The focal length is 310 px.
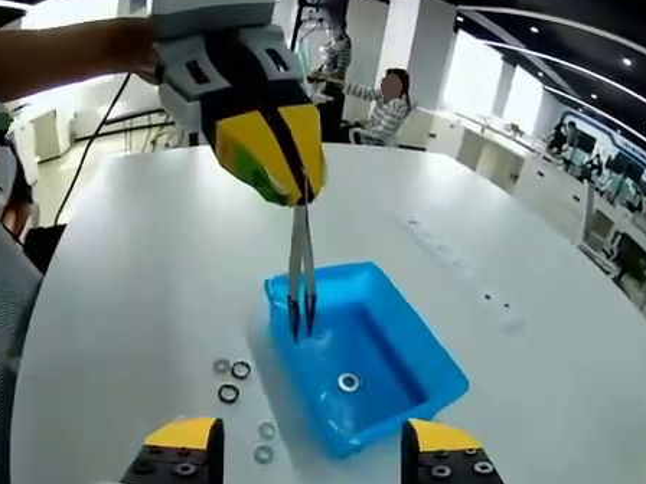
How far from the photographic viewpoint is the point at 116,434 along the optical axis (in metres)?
0.163

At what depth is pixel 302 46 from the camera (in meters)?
1.665

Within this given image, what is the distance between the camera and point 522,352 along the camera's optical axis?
30.9 cm

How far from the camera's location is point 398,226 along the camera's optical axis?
517 millimetres

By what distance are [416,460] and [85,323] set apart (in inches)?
13.02

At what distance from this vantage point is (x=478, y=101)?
431.0 cm

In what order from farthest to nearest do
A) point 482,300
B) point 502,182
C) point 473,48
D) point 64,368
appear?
1. point 473,48
2. point 502,182
3. point 482,300
4. point 64,368

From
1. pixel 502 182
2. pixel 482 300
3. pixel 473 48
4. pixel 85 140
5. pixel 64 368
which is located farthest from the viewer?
pixel 473 48

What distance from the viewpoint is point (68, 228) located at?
1.243ft

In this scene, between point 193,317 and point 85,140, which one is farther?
point 85,140

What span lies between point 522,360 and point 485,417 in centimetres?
11.4

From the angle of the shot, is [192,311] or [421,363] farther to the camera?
[192,311]

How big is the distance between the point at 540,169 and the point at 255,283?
254.3 centimetres

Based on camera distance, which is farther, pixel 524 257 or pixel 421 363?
pixel 524 257

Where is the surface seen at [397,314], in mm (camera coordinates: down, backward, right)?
(70, -285, 73)

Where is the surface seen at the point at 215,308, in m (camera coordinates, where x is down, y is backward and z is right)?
(0.068, -0.299, -0.113)

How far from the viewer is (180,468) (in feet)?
0.198

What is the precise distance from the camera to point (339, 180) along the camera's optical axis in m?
0.651

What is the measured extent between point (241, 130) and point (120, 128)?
14.699 feet

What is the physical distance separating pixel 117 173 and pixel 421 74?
13.967 feet

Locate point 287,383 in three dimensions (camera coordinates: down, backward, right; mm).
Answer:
(121, -240, -30)

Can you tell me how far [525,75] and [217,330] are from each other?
20.950ft

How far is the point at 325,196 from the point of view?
0.567 meters
